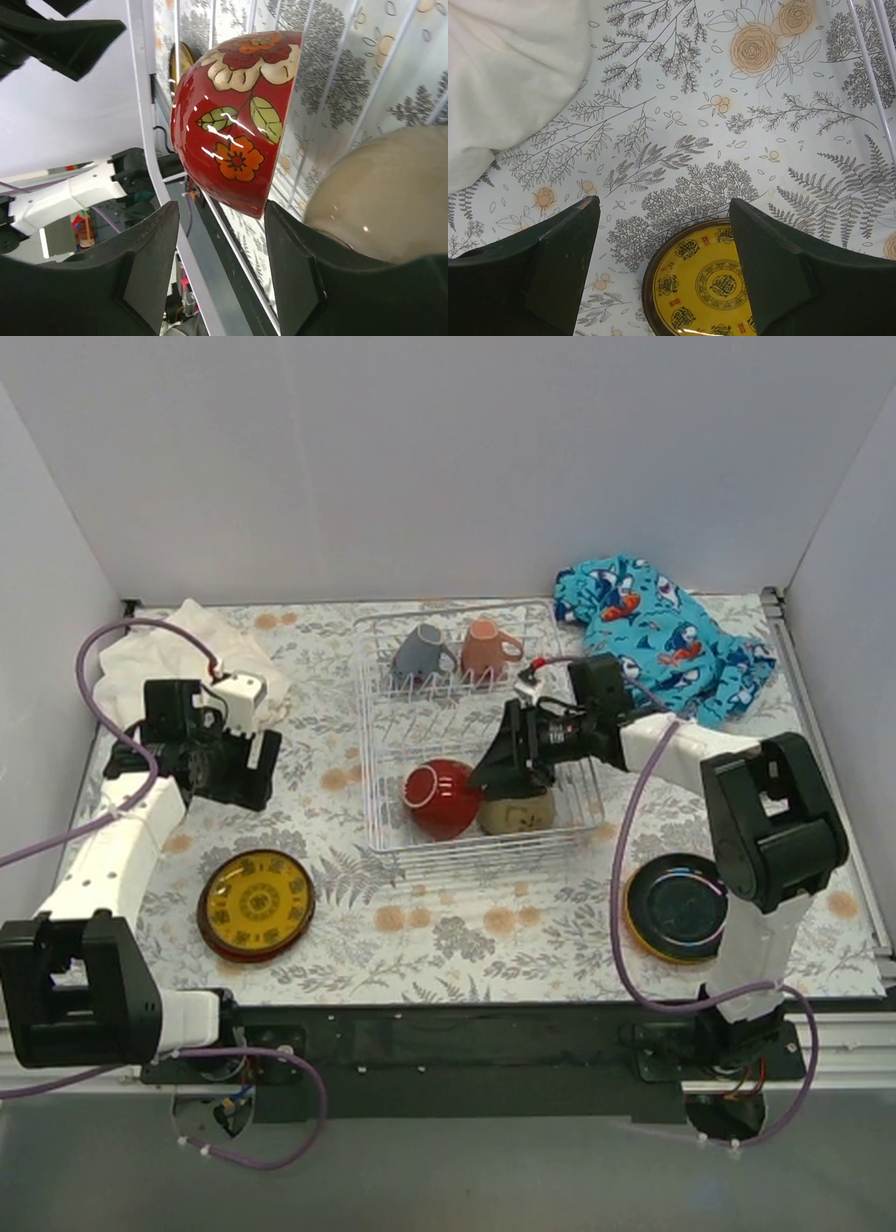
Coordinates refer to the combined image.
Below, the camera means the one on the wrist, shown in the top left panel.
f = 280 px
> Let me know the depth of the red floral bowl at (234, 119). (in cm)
approx. 12.0 centimetres
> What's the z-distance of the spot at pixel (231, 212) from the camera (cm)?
approx. 42.5 centimetres
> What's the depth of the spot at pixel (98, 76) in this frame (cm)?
approx. 68.7 centimetres
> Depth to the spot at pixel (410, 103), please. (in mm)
approx. 145 millimetres
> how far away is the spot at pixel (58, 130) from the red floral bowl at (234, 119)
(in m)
approx. 0.782 metres
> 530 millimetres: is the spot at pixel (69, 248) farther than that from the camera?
yes
